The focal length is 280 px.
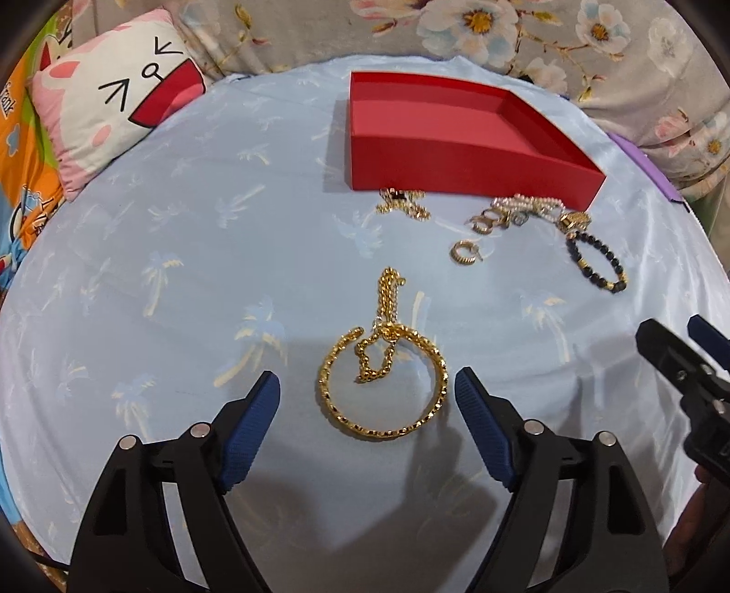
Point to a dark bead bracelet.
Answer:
[596,265]

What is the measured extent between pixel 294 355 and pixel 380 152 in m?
0.143

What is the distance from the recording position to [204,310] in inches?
5.87

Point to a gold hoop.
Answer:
[464, 252]

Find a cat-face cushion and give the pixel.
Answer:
(114, 101)

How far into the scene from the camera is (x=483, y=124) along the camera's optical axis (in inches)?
12.06

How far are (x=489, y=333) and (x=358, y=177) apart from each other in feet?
0.464

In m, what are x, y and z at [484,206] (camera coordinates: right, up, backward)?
(0.096, 0.073, -0.205)

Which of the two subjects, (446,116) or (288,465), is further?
(446,116)

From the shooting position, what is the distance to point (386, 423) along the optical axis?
0.119 meters

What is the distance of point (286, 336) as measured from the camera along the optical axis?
0.468 feet

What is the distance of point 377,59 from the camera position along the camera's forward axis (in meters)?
0.430

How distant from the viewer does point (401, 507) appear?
0.097m

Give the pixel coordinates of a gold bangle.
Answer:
(382, 383)

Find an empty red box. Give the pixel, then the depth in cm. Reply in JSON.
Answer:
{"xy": [456, 171], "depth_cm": 19.2}

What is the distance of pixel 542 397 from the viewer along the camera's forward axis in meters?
0.122

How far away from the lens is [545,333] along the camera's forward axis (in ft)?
0.469

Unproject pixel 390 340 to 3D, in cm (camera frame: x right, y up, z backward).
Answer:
(1.3, -2.2, -14.3)

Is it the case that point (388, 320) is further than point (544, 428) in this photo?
Yes

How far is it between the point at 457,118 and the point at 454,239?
9.57 inches

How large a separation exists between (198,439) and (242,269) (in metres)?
0.121

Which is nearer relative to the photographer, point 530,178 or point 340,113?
point 530,178

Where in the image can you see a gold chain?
(388, 304)
